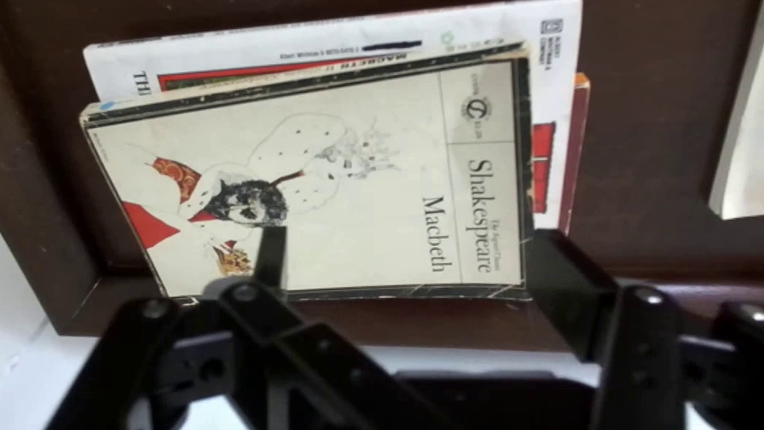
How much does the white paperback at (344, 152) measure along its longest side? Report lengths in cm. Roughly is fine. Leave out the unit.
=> 18
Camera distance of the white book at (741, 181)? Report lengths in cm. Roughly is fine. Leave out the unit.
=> 22
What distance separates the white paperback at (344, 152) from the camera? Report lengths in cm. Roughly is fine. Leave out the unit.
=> 22
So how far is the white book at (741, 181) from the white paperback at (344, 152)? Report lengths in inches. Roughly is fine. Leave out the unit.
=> 7
